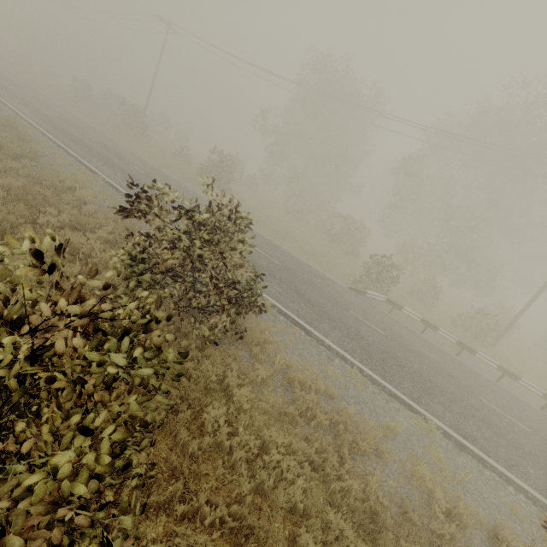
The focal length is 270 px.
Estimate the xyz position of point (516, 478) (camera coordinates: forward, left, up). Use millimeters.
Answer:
(7469, -6640, -5590)

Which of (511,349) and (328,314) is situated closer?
(328,314)

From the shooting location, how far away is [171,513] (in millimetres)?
3877

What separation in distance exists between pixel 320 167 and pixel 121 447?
95.7ft

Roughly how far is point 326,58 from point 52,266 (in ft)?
103

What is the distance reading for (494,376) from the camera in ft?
47.7

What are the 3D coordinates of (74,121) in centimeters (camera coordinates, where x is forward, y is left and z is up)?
(2314, 1681, 1284)

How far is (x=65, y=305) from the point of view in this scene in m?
1.95

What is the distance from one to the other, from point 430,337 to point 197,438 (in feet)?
49.4

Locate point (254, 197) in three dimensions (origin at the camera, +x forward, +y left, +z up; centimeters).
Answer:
(3122, 220, 863)

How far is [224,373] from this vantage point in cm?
637

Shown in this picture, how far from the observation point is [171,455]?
4.52 metres

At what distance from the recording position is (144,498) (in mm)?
3578

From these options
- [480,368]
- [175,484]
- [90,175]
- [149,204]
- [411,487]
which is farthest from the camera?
[480,368]

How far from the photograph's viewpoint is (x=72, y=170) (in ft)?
44.4

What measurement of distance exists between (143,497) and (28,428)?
2.76 meters

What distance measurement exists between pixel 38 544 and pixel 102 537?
1.95 feet

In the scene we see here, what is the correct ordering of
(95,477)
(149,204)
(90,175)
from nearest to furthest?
1. (95,477)
2. (149,204)
3. (90,175)

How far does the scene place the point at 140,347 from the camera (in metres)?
2.18

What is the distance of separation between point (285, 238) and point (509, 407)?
15241 millimetres

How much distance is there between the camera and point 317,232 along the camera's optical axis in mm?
27953

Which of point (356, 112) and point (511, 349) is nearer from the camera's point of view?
point (511, 349)

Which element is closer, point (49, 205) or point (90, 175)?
point (49, 205)
